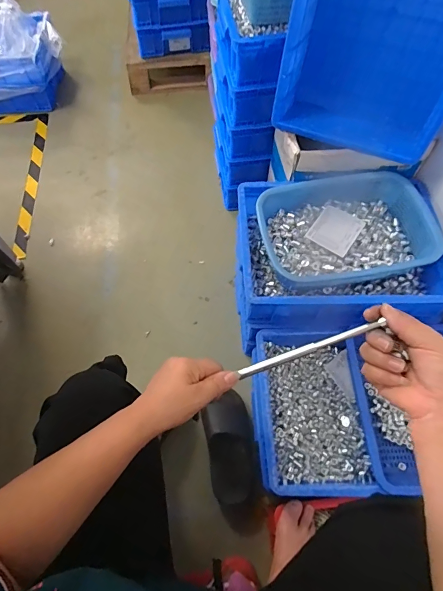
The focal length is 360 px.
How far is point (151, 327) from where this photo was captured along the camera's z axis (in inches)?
39.74

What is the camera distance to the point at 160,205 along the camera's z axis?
3.829 feet

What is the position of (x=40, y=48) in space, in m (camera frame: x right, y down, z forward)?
(-0.660, -0.893, 1.241)

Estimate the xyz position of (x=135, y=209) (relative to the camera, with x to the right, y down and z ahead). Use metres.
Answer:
(-0.294, -0.287, 1.182)

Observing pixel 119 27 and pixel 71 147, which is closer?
pixel 71 147

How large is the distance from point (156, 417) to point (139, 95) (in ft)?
4.776

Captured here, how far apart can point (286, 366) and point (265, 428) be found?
161 millimetres

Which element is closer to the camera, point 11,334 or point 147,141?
point 11,334

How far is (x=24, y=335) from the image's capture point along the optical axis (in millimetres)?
977

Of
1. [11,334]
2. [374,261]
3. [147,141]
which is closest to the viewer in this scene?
[374,261]

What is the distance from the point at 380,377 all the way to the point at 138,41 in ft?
4.929

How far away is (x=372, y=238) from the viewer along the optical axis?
0.813 metres

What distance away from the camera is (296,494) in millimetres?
648

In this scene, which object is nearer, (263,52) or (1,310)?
(263,52)

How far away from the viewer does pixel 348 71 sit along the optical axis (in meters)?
0.754

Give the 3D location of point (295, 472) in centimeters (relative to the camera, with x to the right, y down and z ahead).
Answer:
(13.5, 33.2, 69.9)

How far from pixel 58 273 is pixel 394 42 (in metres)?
0.995

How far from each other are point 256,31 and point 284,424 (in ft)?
2.708

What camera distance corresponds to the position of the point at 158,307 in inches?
41.26

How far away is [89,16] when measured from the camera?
1.753 m

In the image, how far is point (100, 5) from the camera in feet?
5.883

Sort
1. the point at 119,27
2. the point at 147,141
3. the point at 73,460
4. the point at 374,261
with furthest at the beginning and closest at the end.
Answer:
the point at 119,27 → the point at 147,141 → the point at 374,261 → the point at 73,460

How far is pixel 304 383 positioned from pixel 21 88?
1.487 m
